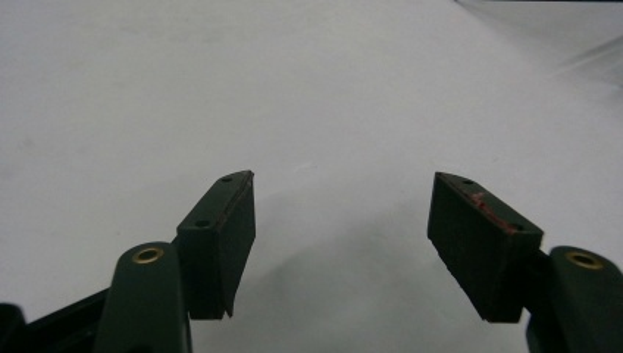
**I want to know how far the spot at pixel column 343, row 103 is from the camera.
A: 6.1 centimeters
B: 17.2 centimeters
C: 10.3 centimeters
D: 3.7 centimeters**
B

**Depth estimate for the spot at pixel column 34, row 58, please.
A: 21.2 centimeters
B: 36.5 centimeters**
A

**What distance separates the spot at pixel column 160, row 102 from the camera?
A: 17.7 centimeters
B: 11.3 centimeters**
A

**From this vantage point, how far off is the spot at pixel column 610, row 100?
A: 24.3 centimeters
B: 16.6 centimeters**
B

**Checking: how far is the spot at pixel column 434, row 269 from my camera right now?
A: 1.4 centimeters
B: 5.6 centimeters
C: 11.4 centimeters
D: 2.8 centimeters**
C

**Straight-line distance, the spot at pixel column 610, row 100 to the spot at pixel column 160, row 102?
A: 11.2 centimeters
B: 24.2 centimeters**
B

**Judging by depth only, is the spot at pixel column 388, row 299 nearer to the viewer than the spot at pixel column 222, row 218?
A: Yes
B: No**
B

